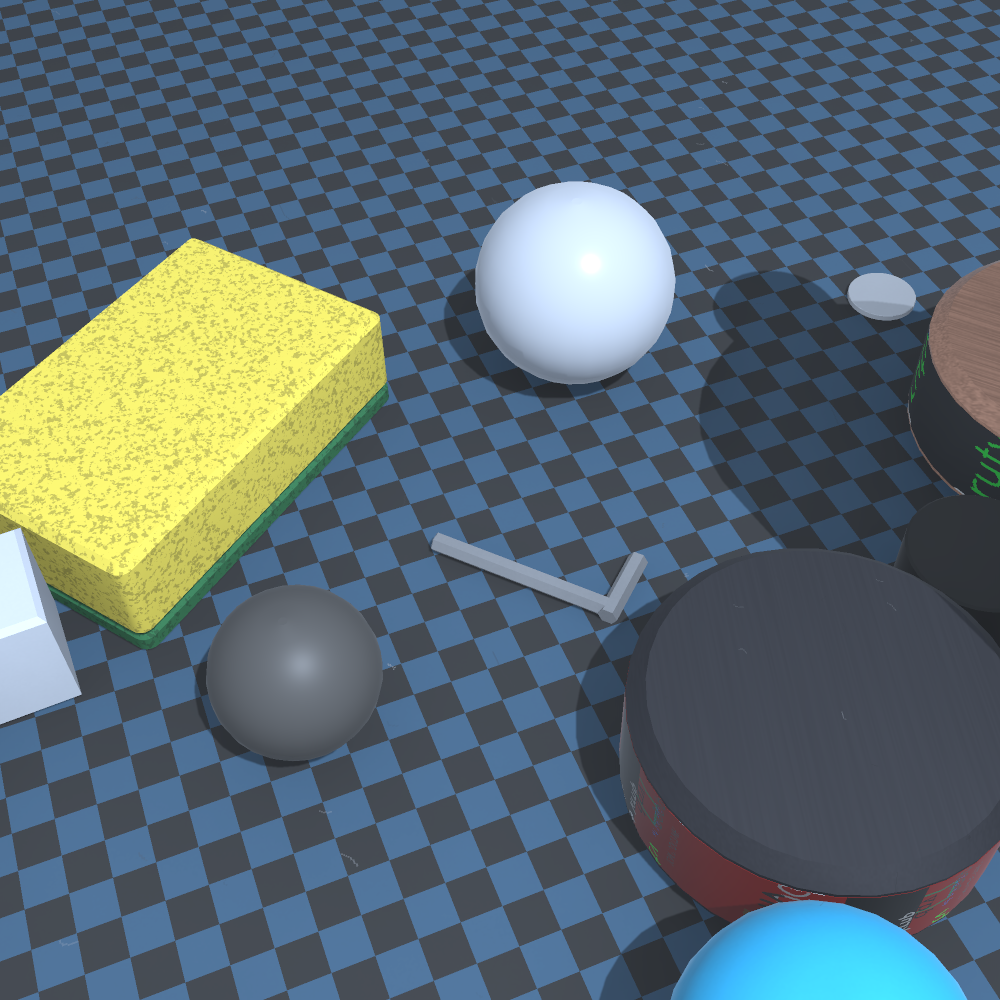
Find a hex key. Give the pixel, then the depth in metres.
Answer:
[547,582], 0.334 metres

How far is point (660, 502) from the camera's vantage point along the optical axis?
0.356 metres

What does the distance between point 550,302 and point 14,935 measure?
0.651ft

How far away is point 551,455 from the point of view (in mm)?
369

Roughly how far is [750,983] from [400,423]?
0.662 ft

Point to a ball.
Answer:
[575,282]

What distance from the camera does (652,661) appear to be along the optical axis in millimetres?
281

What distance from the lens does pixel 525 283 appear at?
349 millimetres

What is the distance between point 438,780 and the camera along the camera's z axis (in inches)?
11.92

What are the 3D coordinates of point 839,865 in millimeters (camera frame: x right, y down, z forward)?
(65, 70, 250)

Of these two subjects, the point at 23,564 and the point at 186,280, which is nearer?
the point at 23,564

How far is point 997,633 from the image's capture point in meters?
0.311

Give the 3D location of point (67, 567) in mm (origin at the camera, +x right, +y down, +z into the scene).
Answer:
(-105, 16, 317)

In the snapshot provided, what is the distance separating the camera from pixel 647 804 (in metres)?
0.274

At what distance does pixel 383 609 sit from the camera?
0.335m

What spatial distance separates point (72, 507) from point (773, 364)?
0.668 ft

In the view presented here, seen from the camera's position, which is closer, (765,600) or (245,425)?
(765,600)

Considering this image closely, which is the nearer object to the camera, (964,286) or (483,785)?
(483,785)

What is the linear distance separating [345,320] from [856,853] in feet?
0.631
